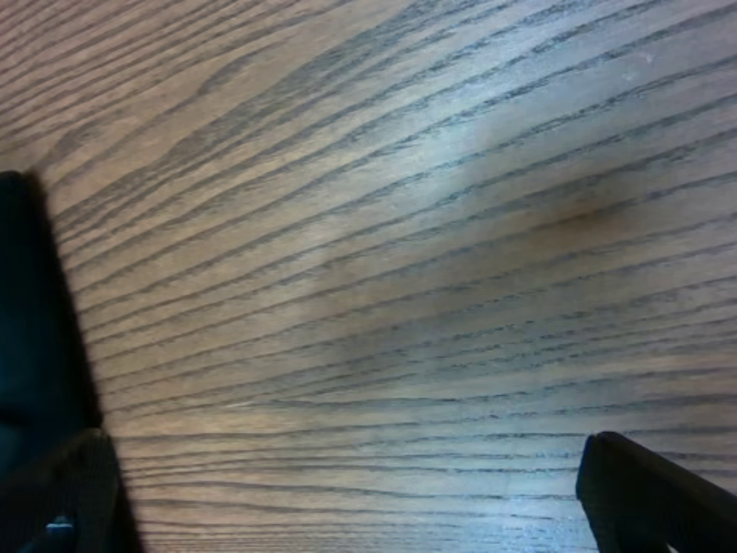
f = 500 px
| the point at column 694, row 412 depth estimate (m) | 0.147 |
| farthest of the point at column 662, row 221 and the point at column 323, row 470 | point at column 323, row 470 |
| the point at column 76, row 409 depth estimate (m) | 0.206 |
